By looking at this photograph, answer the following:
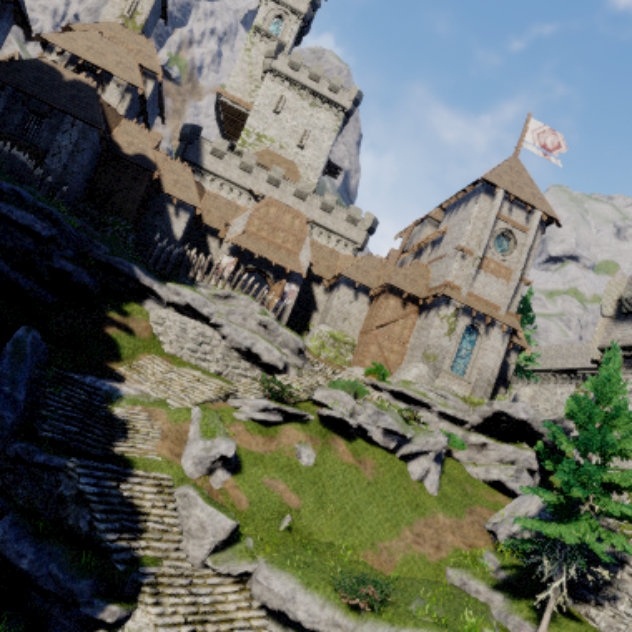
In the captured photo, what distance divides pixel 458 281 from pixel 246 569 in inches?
1043

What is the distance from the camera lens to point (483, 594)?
1902 cm

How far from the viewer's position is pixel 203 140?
5564 cm

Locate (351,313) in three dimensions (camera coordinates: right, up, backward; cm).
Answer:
(287, -1, -4181)

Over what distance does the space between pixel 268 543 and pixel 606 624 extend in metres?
12.4

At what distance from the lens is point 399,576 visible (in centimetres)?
1967

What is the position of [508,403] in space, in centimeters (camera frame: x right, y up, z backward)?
(1213, -560, -3247)

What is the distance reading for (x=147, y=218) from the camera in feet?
128

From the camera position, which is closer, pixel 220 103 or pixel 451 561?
pixel 451 561

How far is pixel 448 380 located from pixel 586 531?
66.6 feet

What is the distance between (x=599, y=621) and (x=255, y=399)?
16.5m

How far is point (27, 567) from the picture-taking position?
14.8 m

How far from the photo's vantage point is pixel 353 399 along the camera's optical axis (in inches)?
1039

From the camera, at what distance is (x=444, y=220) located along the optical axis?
43760mm

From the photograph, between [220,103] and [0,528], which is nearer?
[0,528]

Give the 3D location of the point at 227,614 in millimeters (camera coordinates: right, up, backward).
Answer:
(-2775, -9363, -15886)

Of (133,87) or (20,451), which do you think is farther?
(133,87)

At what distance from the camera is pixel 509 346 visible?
134 ft

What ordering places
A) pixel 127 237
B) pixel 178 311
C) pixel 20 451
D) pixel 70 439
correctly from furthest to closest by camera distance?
pixel 127 237, pixel 178 311, pixel 70 439, pixel 20 451

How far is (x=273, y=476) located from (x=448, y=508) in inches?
377

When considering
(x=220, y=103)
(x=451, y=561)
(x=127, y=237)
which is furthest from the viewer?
(x=220, y=103)

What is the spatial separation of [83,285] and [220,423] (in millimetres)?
10557

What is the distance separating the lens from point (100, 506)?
1630 centimetres
